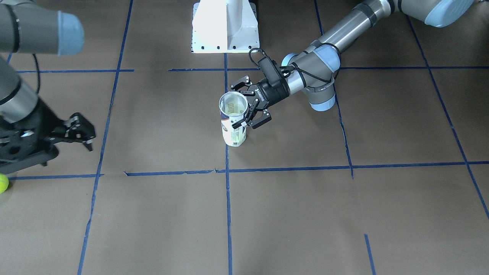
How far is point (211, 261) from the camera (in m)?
0.73
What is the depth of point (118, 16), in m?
1.07
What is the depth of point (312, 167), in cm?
84.9
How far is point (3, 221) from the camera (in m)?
0.75
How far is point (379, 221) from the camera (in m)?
0.79
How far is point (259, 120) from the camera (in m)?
0.69
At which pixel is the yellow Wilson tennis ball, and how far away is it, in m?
(231, 106), 0.759 m
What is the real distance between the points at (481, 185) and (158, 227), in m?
1.02
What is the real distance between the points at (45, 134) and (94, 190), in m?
0.39
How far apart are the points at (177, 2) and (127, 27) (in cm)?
24.0
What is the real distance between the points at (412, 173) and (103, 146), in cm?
100.2
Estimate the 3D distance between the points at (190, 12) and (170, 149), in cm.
61.9
